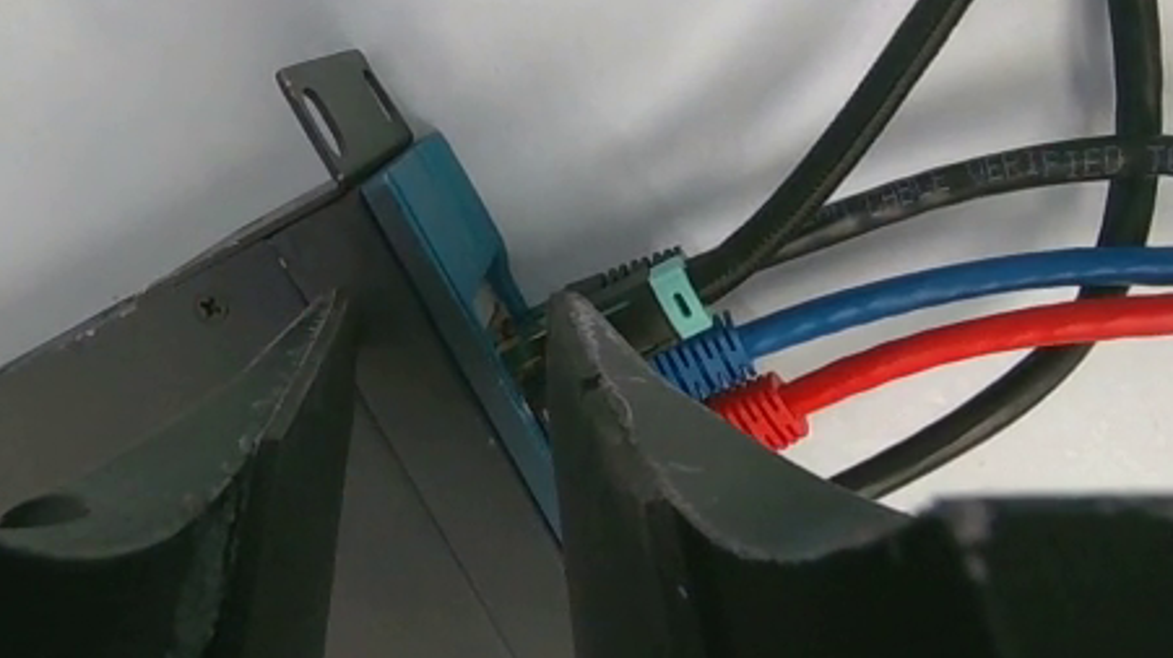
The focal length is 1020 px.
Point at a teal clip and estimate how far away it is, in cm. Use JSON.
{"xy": [690, 315], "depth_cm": 15.4}
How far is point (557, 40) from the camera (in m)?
0.180
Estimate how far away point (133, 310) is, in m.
0.158
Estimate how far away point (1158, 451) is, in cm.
17.6
